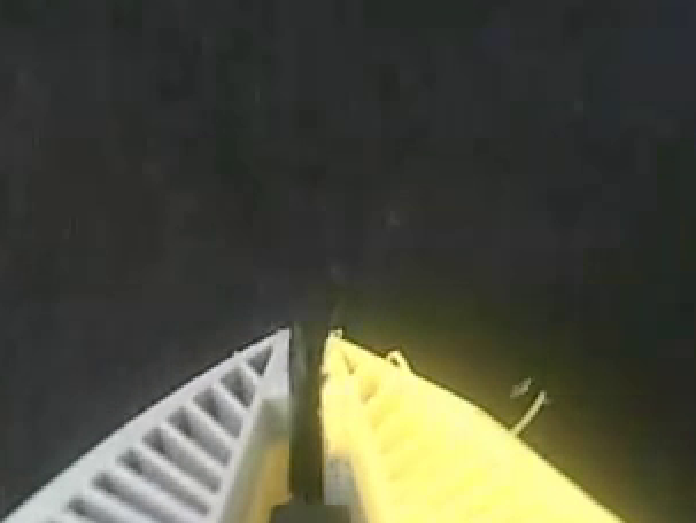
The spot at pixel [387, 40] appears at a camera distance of 21.7 cm.
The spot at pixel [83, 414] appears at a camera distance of 19.9 cm.
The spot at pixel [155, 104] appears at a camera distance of 21.4 cm.
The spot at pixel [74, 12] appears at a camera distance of 22.0 cm.
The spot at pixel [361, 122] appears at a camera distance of 21.3 cm.
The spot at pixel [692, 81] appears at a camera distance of 21.7 cm.
